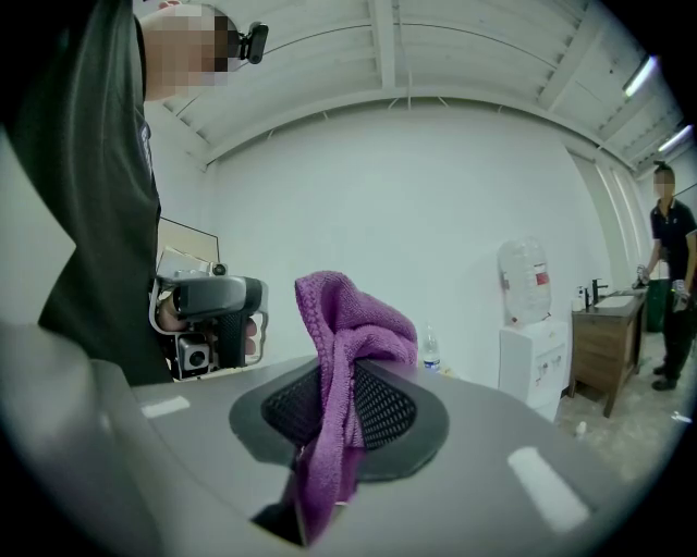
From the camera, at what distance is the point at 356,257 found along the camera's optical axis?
99.8 cm

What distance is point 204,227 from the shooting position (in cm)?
131.5

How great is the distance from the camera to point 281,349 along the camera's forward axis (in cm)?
101.9

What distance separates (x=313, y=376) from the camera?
0.269 feet

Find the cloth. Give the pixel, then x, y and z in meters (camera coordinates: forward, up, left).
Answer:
(351, 327), at (0.095, -0.031, -0.003)

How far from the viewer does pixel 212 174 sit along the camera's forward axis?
1385 millimetres

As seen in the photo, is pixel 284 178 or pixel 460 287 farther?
pixel 284 178

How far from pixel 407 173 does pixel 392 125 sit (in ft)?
1.82

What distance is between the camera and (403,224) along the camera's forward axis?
3.169 ft

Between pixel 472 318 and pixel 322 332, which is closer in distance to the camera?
pixel 322 332

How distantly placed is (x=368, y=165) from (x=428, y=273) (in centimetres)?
86.4

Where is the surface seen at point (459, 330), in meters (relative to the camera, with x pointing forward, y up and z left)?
(0.824, -0.321, -0.659)

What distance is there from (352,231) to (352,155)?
0.65m

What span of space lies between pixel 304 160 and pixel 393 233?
96.3 centimetres

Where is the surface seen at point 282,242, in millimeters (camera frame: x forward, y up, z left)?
(1117, 237, 451)

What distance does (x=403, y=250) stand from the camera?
948 mm

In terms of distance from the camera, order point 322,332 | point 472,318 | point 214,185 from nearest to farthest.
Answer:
point 322,332 → point 472,318 → point 214,185

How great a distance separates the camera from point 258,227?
1.18m
